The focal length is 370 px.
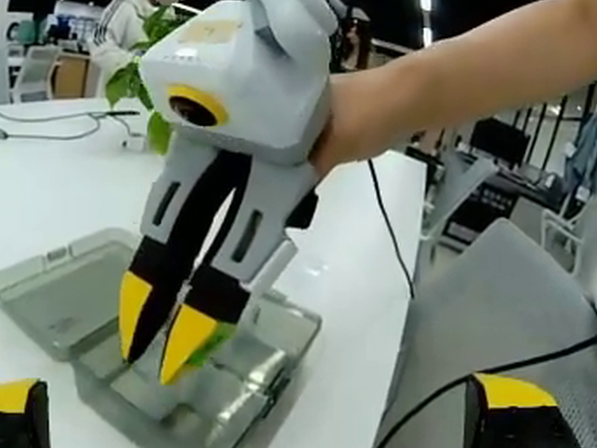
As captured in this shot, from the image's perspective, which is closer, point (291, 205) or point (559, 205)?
point (291, 205)

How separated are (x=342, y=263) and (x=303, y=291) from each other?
0.355 ft

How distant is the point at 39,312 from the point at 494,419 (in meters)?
0.277

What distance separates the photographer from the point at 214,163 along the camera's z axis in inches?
7.22

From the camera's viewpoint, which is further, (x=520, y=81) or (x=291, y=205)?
(x=520, y=81)

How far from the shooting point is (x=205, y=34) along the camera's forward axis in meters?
0.126

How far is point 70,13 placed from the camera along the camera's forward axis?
3.958 meters

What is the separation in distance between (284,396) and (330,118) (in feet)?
0.665

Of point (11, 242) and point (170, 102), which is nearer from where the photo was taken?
point (170, 102)

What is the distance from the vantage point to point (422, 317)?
1.274 ft

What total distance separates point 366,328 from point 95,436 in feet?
0.923

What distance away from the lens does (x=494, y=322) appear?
272 millimetres

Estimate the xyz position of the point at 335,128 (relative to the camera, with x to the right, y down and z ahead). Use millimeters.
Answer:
(20, -49, 188)

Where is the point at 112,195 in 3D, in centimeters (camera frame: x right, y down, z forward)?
(-26.7, -4.2, 48.4)

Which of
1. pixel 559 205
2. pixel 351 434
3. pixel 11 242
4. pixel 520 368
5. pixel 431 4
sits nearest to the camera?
pixel 520 368

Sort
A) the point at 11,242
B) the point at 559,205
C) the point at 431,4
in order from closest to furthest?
1. the point at 11,242
2. the point at 559,205
3. the point at 431,4

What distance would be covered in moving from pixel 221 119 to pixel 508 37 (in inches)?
7.84

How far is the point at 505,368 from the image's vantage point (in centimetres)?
21.1

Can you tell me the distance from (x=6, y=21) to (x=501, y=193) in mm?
5901

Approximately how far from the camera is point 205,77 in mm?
123

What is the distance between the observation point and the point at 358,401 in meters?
0.275

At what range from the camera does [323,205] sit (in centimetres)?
69.6

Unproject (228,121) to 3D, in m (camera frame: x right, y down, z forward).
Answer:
(-0.028, -0.042, 0.143)
